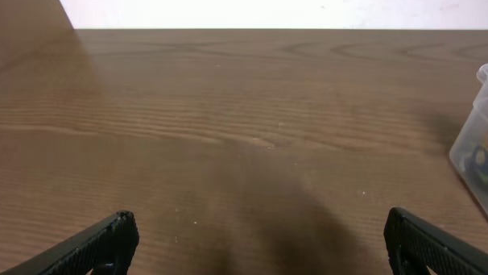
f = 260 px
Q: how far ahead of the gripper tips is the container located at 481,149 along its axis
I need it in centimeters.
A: 12.6 centimeters
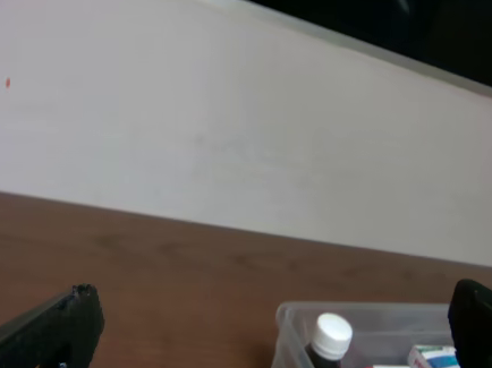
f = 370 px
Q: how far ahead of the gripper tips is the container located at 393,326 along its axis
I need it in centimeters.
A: 20.6 centimeters
